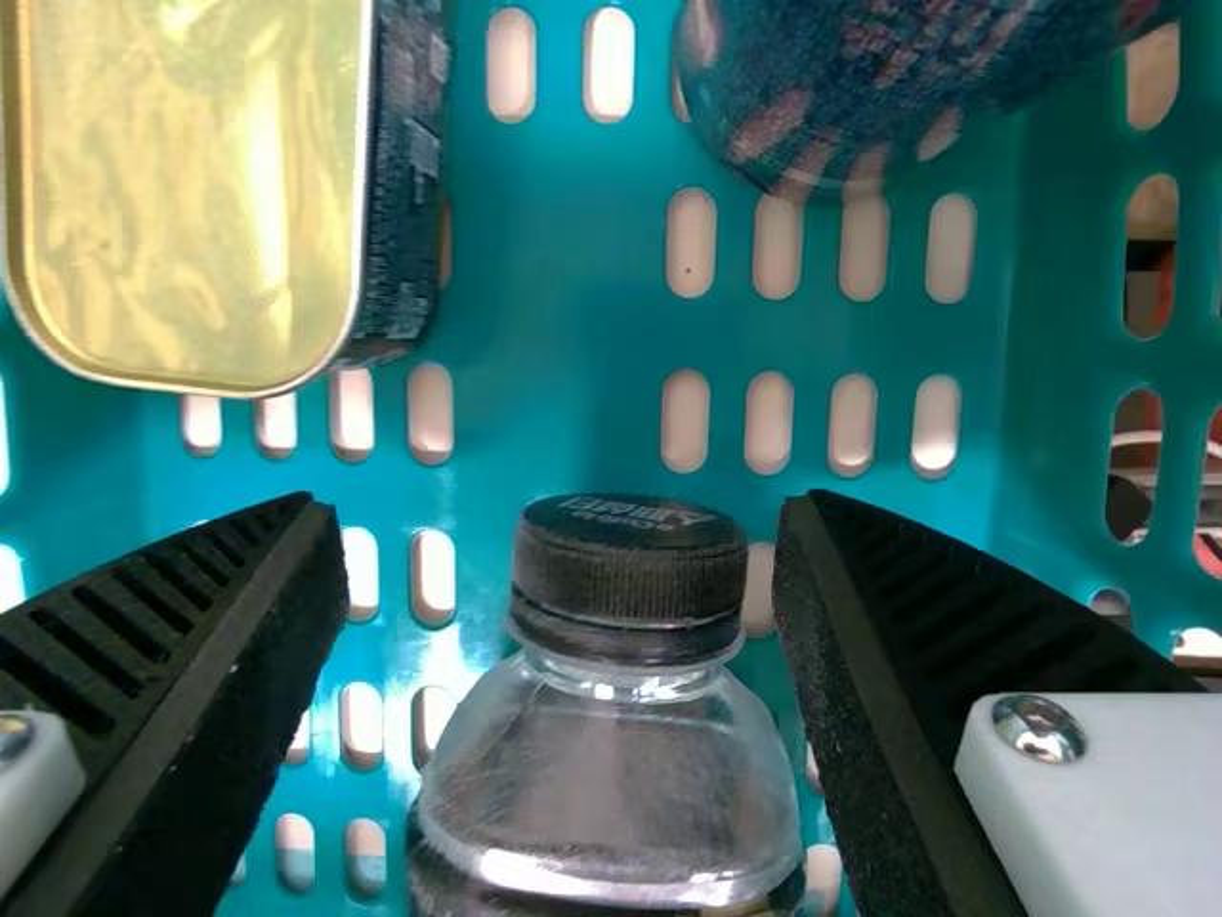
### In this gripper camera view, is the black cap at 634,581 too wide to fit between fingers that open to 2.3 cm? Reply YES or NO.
YES

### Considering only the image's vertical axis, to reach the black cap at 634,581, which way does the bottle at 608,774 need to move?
up

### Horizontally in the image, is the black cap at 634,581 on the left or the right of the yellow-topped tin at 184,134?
right

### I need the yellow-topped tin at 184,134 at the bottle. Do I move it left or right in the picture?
right

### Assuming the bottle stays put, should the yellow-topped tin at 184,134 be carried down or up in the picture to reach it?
down

